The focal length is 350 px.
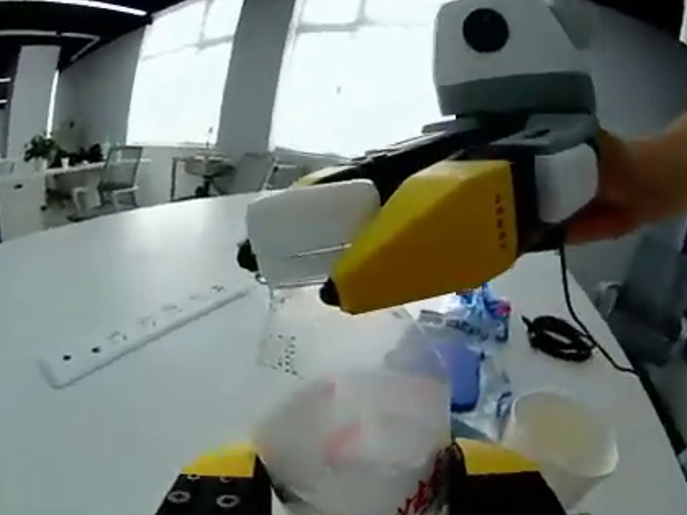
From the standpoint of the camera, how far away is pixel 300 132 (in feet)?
8.845

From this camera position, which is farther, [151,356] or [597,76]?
[597,76]

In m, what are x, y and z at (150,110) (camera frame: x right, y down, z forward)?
(-2.289, -1.788, 3.381)

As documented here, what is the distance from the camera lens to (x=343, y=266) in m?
0.065

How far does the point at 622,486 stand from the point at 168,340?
0.452 m

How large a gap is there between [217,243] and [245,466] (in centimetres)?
59.8

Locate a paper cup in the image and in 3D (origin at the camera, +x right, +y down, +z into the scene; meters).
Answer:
(564, 443), at (0.119, 0.097, 0.137)

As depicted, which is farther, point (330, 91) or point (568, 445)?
point (330, 91)

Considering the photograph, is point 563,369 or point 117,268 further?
point 117,268

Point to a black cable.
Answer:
(556, 337)

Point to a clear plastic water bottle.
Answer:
[359, 476]

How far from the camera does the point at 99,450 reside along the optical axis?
0.167 metres

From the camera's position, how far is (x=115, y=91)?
357.7 centimetres

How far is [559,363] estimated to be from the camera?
14.45 inches

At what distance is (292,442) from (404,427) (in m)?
0.029

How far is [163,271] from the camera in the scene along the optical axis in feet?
1.563

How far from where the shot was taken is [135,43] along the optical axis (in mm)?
3318

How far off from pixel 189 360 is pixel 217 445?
0.359 ft

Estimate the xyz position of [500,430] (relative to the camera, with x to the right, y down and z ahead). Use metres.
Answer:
(0.132, 0.143, 0.242)

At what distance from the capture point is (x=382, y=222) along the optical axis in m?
0.069

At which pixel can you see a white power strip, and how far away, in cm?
[146, 337], 31.1 cm
